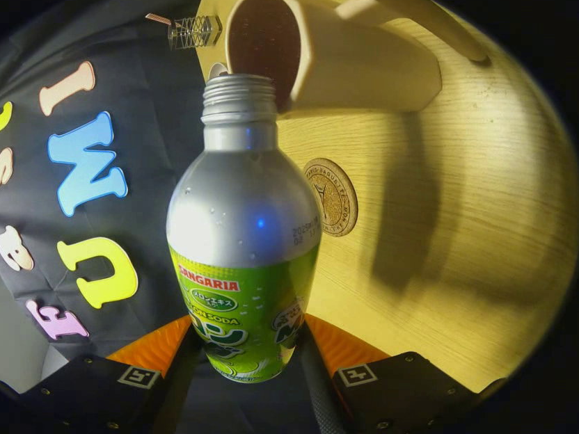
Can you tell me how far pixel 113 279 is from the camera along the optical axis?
58.7cm

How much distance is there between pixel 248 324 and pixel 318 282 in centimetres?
26.6

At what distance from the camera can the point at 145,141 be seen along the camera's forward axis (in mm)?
569

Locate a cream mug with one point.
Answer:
(347, 57)

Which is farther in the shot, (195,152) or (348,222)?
(195,152)

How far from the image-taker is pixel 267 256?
7.4 centimetres

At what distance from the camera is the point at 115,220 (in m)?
0.57

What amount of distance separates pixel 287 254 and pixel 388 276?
6.41 inches

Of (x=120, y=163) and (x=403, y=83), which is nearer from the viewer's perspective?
(x=403, y=83)

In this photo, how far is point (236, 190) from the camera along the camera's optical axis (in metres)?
0.07

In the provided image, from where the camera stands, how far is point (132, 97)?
512 millimetres

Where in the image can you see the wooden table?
[465, 197]

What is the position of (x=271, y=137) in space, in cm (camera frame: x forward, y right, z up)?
(8.0, -0.6, 3.4)

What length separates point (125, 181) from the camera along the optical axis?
0.57 meters

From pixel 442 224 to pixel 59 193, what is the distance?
930 millimetres

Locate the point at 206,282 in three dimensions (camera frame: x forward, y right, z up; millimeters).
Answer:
(76, -30, -27)

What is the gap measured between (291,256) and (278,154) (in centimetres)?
4.4

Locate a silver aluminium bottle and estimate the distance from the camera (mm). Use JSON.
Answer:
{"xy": [243, 203], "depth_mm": 71}

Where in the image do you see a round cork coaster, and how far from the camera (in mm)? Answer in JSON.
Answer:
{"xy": [332, 197], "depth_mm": 234}

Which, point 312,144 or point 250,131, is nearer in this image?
point 250,131

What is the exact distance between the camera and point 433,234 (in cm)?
14.3
